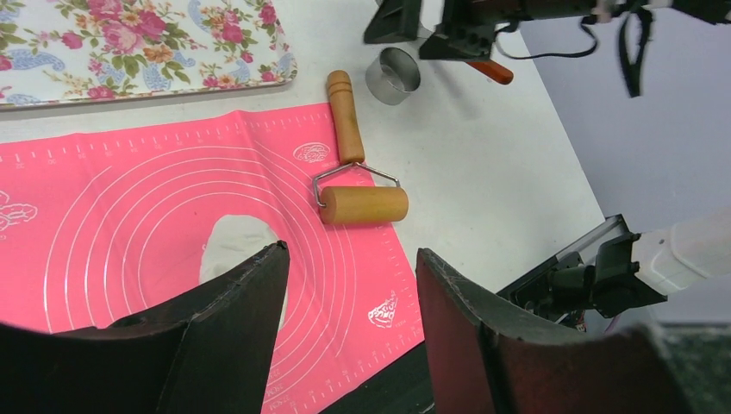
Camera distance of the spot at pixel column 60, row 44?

12.5 inches.

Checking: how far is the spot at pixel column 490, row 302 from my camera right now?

3.5 inches.

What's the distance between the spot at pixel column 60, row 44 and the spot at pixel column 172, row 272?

8.6 inches.

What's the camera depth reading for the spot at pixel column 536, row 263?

22.8 inches.

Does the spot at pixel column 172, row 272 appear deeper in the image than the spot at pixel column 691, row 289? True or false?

False.

